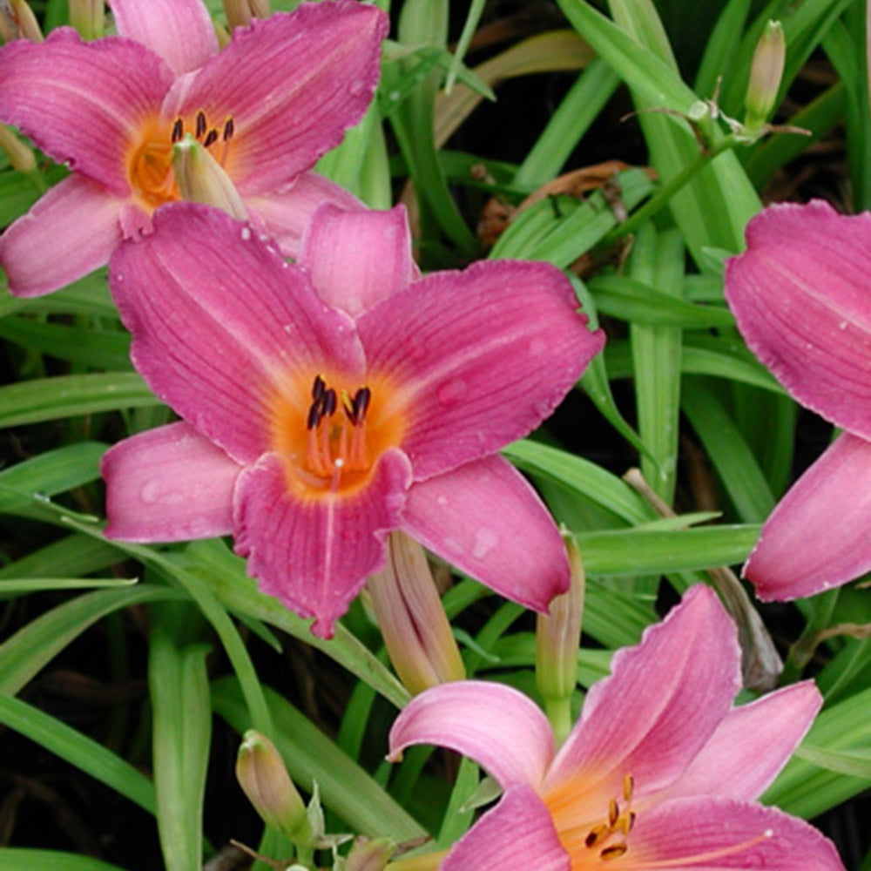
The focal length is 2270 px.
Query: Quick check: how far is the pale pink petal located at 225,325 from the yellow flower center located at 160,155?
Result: My estimate is 3.9 inches.
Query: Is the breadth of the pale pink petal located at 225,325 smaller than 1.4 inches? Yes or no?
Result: No
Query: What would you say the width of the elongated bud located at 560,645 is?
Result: Around 0.4 inches, I'd say.
